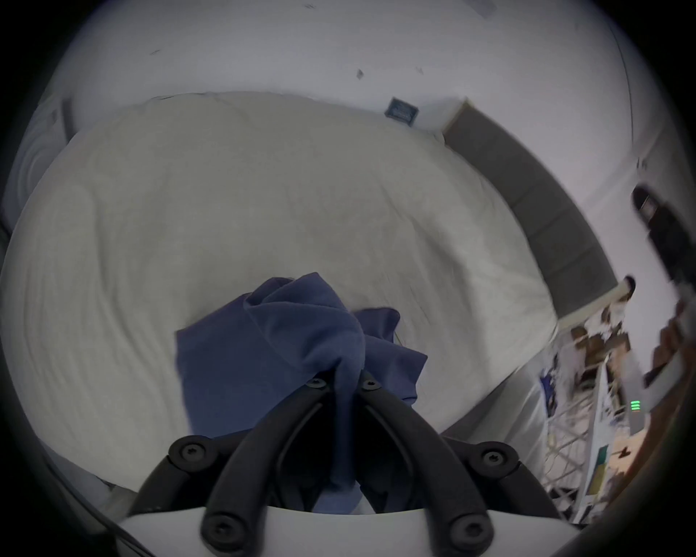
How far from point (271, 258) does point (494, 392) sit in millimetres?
457

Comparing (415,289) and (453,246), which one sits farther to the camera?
(453,246)

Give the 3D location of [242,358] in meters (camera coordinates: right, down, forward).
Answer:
(-0.103, 0.077, 0.176)

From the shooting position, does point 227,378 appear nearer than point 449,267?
Yes

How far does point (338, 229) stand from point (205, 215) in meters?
0.21

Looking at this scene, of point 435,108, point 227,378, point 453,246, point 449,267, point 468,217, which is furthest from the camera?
point 435,108

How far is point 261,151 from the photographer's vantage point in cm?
35.3

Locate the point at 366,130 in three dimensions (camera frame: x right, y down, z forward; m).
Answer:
(0.062, -0.515, 0.591)

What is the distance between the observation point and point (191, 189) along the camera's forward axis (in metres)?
0.25

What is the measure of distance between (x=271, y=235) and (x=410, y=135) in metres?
0.84

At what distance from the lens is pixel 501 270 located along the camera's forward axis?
452mm

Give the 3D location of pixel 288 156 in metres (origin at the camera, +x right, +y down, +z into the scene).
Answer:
(-0.125, -0.257, 0.371)

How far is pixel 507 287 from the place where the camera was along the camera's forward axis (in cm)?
43.1

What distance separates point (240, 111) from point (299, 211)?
48.8 cm

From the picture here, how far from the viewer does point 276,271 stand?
9.89 inches

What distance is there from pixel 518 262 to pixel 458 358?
45.2 centimetres

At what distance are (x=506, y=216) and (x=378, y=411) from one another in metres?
0.86

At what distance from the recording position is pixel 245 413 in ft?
0.51

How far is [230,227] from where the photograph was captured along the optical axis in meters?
0.25

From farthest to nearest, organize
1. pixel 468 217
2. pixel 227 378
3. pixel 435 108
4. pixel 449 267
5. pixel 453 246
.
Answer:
pixel 435 108, pixel 468 217, pixel 453 246, pixel 449 267, pixel 227 378

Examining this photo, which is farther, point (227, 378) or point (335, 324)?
point (227, 378)

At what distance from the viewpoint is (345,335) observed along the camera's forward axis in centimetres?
11.0

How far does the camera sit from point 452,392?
0.26m
